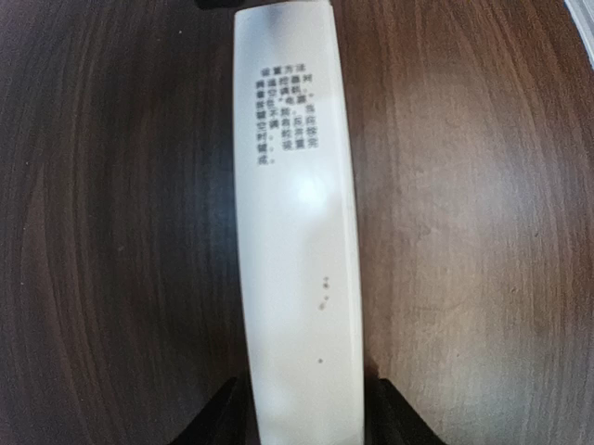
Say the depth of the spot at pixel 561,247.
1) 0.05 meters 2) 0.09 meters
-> 2
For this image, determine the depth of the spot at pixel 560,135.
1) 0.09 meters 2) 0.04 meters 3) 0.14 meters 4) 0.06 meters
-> 1
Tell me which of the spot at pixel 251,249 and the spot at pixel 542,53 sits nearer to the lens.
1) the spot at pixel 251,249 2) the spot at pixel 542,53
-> 1
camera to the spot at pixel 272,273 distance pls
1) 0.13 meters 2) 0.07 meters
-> 2
